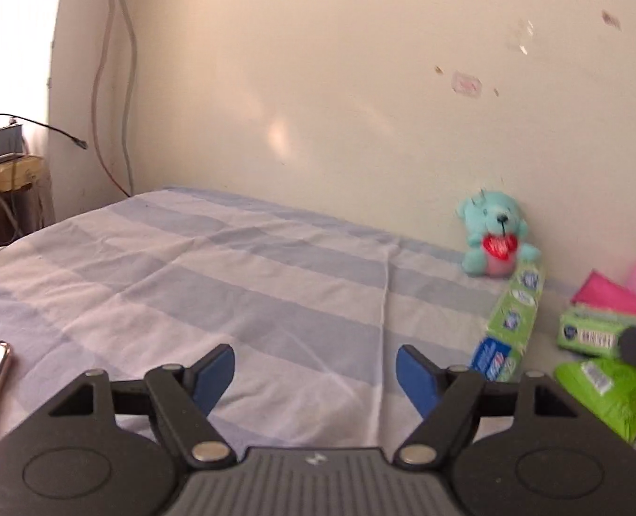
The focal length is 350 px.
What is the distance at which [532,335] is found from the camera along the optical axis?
0.265 m

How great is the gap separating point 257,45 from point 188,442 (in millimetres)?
495

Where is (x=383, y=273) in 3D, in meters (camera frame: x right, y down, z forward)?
(0.064, 0.014, 0.338)

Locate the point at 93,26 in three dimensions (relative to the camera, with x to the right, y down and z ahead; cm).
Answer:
(-36.9, -39.0, 39.6)

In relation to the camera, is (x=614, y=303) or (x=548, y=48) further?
(x=548, y=48)

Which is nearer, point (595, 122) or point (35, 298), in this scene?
point (35, 298)

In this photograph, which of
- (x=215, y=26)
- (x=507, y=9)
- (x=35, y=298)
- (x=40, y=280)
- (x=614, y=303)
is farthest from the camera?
(x=215, y=26)

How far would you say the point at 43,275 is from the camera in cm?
23.8

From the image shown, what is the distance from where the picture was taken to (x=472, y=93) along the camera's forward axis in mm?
371

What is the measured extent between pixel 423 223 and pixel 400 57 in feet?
0.724

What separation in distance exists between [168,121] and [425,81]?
0.392m

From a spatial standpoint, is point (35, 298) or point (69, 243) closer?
point (35, 298)

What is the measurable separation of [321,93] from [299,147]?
81 millimetres

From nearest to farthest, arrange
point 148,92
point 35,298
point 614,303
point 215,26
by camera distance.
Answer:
point 35,298
point 614,303
point 215,26
point 148,92

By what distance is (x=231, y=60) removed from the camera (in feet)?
1.441

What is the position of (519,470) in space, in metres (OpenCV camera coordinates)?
(0.038, 0.040, 0.049)

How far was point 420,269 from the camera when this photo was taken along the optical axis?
36.3 cm

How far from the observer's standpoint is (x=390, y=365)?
0.701ft

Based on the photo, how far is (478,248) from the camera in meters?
0.373

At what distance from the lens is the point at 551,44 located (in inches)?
12.11

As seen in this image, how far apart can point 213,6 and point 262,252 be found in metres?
0.392

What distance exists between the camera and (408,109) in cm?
40.4

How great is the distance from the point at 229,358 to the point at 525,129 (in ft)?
1.414
